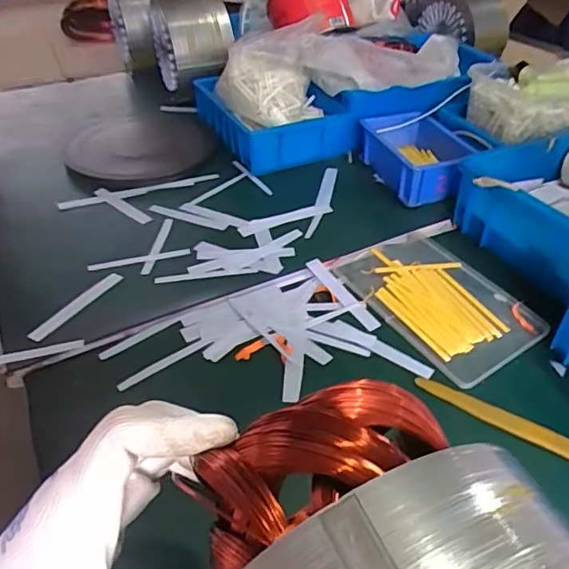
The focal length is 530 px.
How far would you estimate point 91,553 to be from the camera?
0.217m

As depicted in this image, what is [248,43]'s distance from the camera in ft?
2.222

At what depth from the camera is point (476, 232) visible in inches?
22.89

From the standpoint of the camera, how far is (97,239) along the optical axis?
571 mm

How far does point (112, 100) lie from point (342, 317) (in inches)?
23.43

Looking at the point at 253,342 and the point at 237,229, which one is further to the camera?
the point at 237,229

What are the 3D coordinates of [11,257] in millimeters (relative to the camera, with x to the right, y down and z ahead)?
(-283, -28, 568)

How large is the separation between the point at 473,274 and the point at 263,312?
220 mm

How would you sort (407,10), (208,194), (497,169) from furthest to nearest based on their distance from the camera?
(407,10) → (208,194) → (497,169)

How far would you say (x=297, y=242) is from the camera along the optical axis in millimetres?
559

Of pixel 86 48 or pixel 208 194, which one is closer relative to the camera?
pixel 208 194

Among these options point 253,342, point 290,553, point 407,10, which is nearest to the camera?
point 290,553

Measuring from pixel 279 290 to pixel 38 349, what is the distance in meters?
0.213

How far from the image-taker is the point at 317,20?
67.2 cm

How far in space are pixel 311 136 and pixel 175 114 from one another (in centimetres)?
26.8

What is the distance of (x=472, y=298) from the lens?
1.651 feet

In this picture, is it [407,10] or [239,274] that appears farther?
[407,10]

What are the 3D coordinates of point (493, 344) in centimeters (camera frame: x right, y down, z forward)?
(18.6, 5.4, 46.0)

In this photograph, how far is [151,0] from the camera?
31.33 inches

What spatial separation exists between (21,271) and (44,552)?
38.9 cm

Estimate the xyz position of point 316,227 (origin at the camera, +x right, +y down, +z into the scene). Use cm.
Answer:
(3.6, -6.2, 58.2)

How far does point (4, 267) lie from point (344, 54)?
0.447m

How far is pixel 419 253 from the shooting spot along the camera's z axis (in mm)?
564
